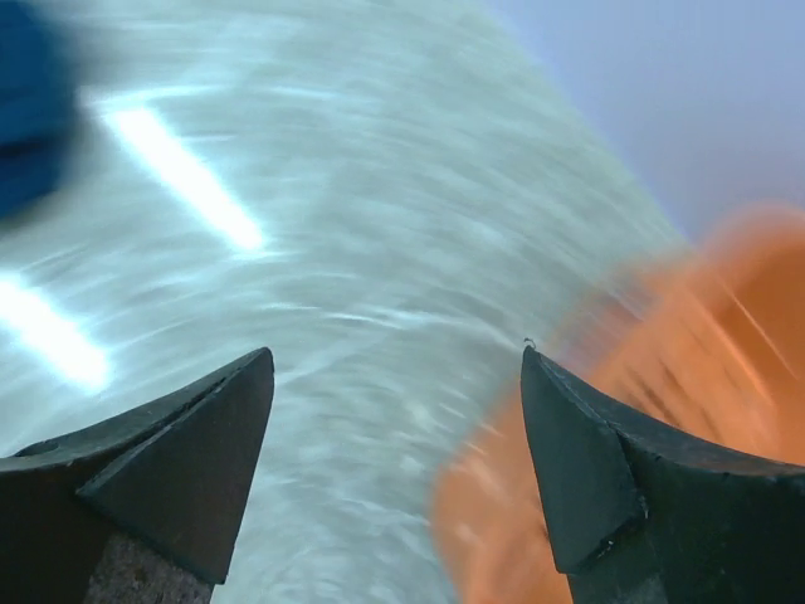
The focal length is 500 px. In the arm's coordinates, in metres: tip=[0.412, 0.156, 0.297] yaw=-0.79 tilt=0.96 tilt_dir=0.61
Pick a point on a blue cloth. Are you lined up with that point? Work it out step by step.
Blue cloth: pixel (38, 88)
Spot straight below the gripper: (330, 341)
Gap right in the image: about -0.224 m
Gap up in the image: about 0.191 m
Image right, in the arm's axes = (cos(yaw), sin(yaw)) = (cos(-0.79), sin(-0.79)) = (0.704, -0.710)
Image up, in the arm's axes = (-sin(yaw), cos(yaw)) = (0.710, 0.704)
Move = gap right * image right + gap up * image up = -0.224 * (0.704, -0.710) + 0.191 * (0.710, 0.704) = (-0.022, 0.294) m
Goal = tip + move = (0.412, 0.156) + (-0.022, 0.294) = (0.390, 0.450) m
Distance to move = sqrt((-0.022)^2 + 0.294^2) = 0.295 m
Lined up (within 0.02 m)? 0.295 >= 0.02, so no
